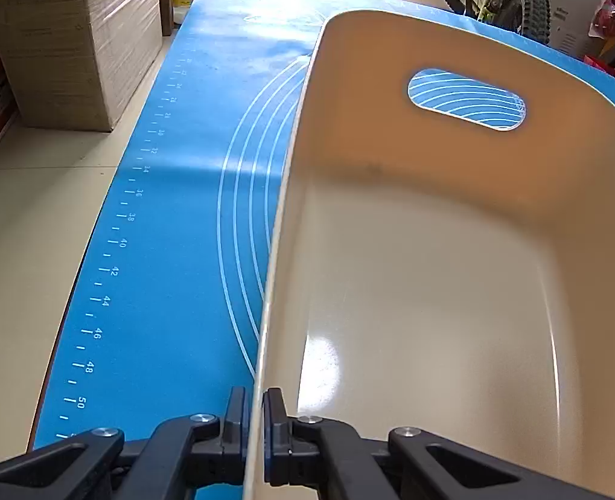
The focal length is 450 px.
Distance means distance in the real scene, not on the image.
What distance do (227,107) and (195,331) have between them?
186 millimetres

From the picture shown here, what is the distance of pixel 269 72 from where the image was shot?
14.45 inches

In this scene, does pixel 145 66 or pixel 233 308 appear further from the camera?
pixel 145 66

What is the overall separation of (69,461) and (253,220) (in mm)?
216

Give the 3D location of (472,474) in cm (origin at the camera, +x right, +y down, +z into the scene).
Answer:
(3.3, 4.1, 7.4)

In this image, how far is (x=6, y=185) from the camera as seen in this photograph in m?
0.804

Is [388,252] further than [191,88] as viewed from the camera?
No

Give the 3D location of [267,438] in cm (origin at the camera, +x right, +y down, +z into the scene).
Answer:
(-0.9, 4.3, 9.8)

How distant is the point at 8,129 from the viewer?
2.917ft

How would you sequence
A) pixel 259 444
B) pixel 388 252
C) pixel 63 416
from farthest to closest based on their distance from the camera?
pixel 388 252 → pixel 63 416 → pixel 259 444

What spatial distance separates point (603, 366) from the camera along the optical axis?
0.710ft

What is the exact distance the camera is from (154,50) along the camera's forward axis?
1.071 m

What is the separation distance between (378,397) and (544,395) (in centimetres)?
10.8

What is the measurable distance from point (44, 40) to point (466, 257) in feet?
2.809

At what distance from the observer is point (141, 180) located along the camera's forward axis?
0.940 feet

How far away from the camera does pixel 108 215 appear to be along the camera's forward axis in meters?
0.268

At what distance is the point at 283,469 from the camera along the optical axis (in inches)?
3.54

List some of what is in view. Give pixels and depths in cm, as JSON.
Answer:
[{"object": "beige plastic bin", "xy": [469, 282], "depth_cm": 26.7}, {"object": "blue mat", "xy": [191, 198], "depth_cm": 28.3}]
